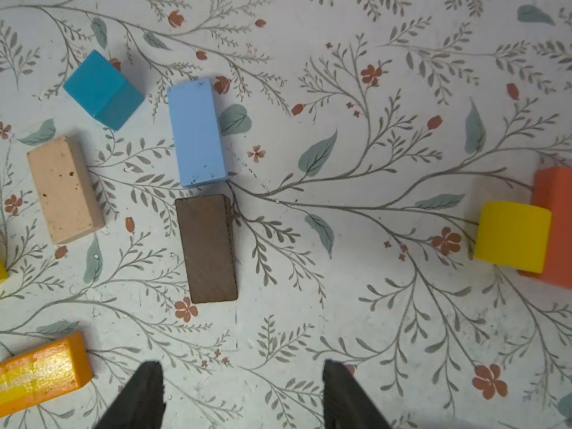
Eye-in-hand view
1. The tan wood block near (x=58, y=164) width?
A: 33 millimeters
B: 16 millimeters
A: 33 millimeters
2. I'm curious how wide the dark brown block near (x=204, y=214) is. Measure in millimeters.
29 millimeters
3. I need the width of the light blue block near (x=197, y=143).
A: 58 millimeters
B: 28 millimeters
B: 28 millimeters
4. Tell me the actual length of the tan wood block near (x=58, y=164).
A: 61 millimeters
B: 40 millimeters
A: 61 millimeters
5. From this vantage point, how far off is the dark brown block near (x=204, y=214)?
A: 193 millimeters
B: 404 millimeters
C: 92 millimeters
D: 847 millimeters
A: 193 millimeters
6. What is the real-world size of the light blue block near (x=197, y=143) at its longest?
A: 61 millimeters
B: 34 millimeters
A: 61 millimeters
